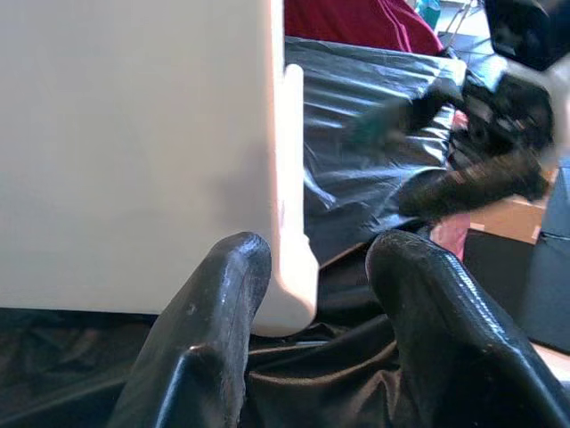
From the camera, how far is the spot at pixel (x=371, y=202), in inches? Leave out the unit.
11.8
From the camera, how far is the spot at pixel (x=159, y=209), in inches? Leave out the unit.
7.1
From the camera, how far is the spot at pixel (x=378, y=197), in inches? Leave out the unit.
11.9
From the camera, how far is the spot at pixel (x=333, y=291), in inches? Leave out the unit.
9.6
From the camera, how far is the spot at pixel (x=333, y=354), in inches? Leave out the unit.
8.4
From the camera, how far is the spot at pixel (x=463, y=371), in inches? Leave out the unit.
2.4
